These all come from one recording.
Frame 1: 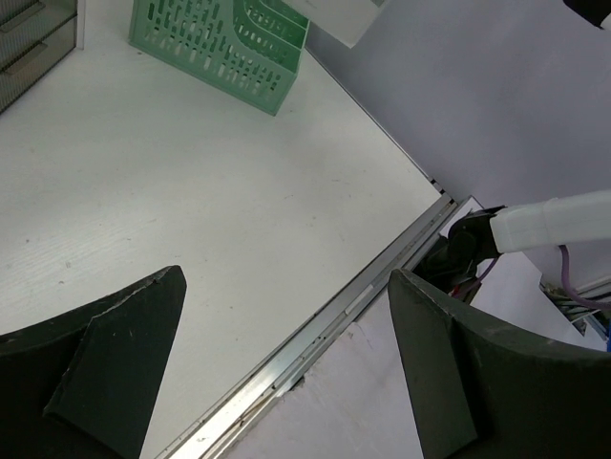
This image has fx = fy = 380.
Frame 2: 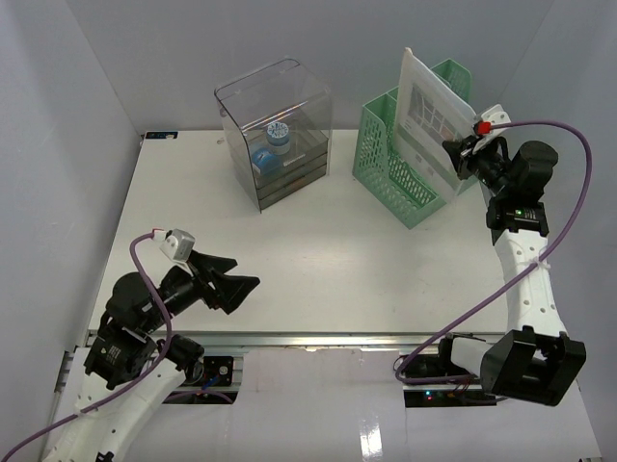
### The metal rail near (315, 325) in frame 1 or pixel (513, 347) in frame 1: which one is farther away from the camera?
the metal rail near (315, 325) in frame 1

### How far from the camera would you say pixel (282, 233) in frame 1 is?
531 mm

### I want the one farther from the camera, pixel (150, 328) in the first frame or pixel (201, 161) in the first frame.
pixel (201, 161) in the first frame

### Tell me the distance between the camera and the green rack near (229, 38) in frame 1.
559 mm

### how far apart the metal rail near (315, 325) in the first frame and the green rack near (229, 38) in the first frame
436 mm

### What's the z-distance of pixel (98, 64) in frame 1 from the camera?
533 mm

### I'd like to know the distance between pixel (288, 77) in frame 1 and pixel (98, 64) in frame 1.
279 mm

